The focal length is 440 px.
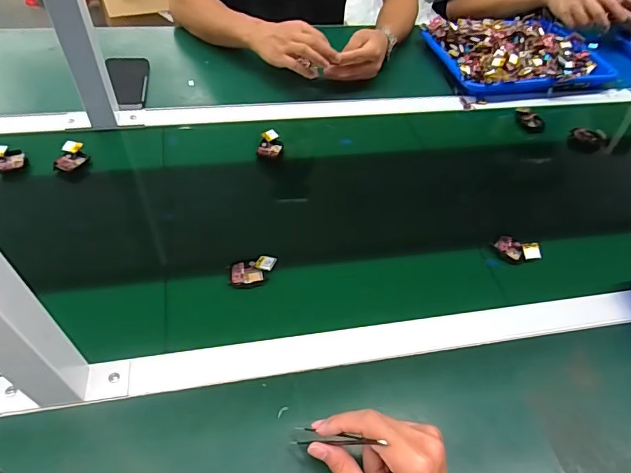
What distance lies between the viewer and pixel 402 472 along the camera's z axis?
0.311 metres

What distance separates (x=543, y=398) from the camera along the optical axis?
1.509ft

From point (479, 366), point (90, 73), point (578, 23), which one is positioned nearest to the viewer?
point (479, 366)

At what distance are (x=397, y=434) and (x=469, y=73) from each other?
2.287 ft

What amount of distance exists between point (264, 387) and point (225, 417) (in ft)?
0.159

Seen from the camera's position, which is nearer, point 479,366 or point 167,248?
point 479,366

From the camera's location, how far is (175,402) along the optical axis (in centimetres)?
41.7

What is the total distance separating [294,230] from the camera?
1273mm

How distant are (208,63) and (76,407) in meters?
0.652

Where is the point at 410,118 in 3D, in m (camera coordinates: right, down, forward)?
(0.167, -0.208, 0.781)

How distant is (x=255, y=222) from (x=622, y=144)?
86.71 inches

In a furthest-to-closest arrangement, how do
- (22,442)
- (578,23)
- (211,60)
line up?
1. (578,23)
2. (211,60)
3. (22,442)

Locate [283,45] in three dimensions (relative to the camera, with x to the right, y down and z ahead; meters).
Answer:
(-0.053, -0.313, 0.731)

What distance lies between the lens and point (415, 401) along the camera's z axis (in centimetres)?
44.9

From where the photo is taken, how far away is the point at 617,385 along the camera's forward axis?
475 mm

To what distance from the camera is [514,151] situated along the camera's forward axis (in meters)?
1.371

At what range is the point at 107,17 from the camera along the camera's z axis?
2.111 meters

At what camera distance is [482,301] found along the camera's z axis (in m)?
0.558

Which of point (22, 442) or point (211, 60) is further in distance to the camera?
point (211, 60)

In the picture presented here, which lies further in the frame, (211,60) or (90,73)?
(211,60)

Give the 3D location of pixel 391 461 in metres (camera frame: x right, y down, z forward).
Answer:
(0.056, 0.167, 0.315)

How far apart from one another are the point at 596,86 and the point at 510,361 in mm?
661
